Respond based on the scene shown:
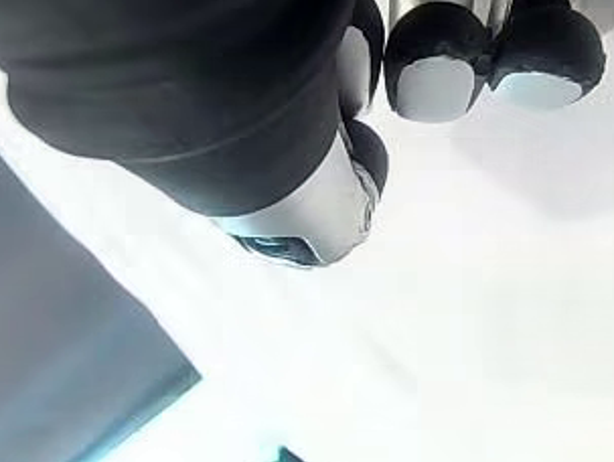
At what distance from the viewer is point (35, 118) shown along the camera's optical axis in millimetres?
62

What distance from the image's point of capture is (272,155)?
7.2cm

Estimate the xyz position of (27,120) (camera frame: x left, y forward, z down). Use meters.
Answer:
(0.028, 0.063, -0.011)

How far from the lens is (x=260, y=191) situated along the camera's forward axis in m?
0.077

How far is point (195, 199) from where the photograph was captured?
0.078 m

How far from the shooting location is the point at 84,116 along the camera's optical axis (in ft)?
0.201

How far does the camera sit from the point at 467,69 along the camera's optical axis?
0.372ft

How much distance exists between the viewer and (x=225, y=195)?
0.249 ft

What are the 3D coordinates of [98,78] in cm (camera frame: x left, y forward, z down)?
(1.9, 5.7, -1.4)

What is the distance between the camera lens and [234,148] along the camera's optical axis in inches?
2.66

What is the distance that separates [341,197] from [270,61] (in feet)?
0.115

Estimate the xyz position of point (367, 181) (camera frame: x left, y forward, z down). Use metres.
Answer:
(-0.011, 0.109, -0.009)

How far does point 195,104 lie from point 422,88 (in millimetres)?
69

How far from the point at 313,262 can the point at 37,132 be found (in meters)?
0.053

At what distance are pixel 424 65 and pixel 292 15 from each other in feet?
0.194

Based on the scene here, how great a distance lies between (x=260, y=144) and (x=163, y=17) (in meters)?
0.021

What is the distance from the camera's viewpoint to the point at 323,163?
8.2cm
